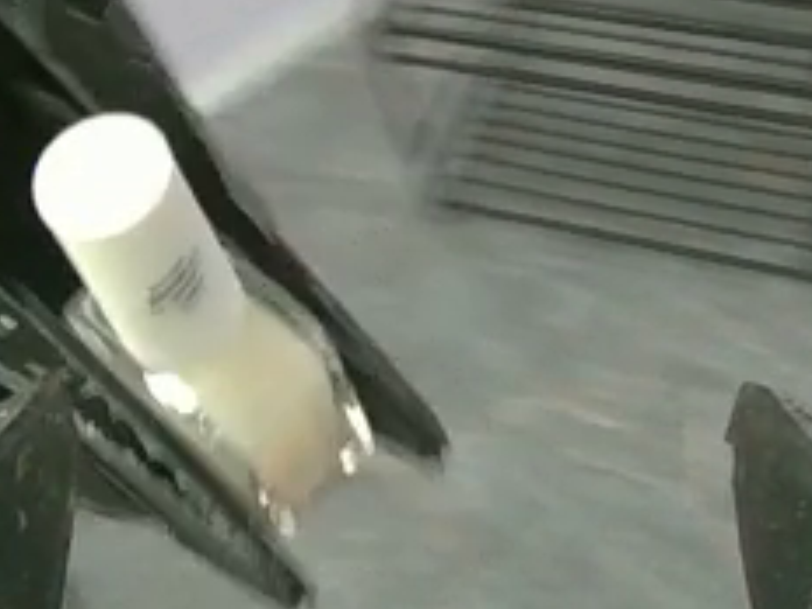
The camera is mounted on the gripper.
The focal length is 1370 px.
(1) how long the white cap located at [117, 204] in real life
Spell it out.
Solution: three centimetres
